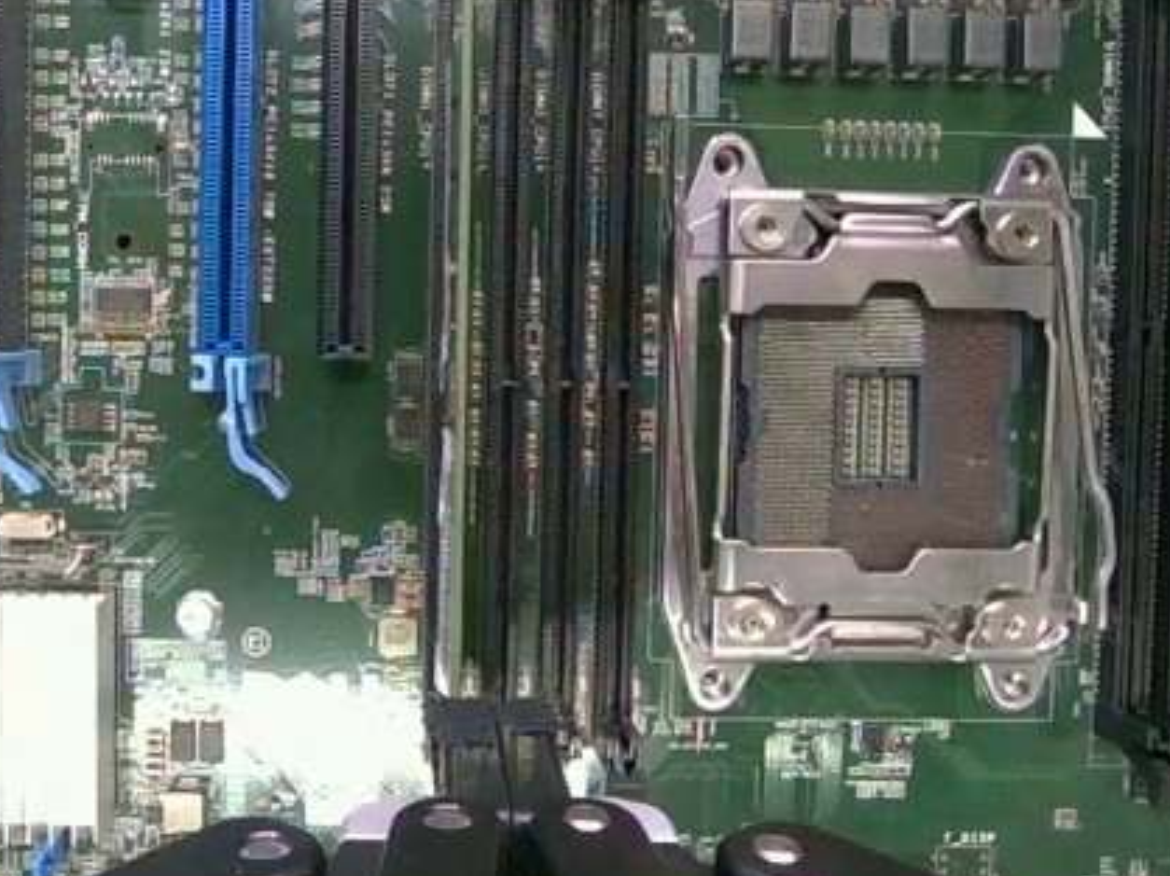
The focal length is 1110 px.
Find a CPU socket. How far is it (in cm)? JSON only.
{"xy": [883, 477], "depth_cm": 19.8}
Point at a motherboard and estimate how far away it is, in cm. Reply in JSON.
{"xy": [261, 236], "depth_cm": 19.7}
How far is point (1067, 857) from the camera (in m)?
0.205
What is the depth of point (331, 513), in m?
0.198
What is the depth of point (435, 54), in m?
0.197
